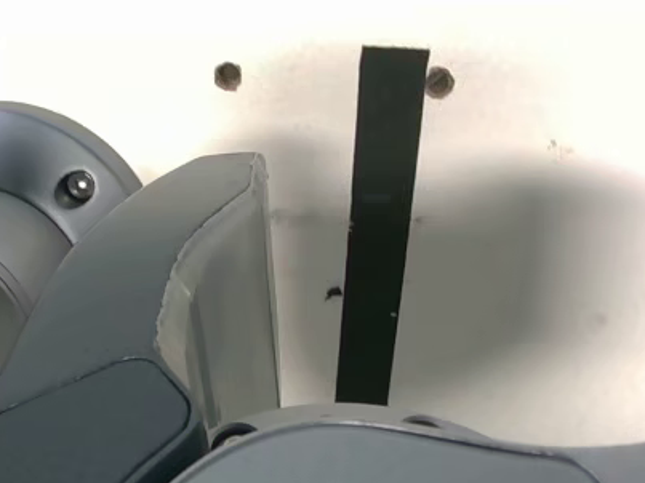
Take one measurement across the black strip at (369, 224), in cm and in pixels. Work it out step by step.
Real span ~ 2.0 cm
Edge pixels: (349, 223), (408, 227)
Span in the image = sqrt((408 - 349)**2 + (227 - 223)**2) = 59 px
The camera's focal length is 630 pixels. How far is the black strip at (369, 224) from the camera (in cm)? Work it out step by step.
Depth = focal length * real span / span in the image = 630 * 2.0 / 59 = 21.4 cm
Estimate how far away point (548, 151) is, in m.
0.192
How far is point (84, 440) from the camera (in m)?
0.067
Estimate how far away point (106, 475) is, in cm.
6.3
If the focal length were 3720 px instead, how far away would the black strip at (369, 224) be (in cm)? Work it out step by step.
Depth = focal length * real span / span in the image = 3720 * 2.0 / 59 = 126.1 cm
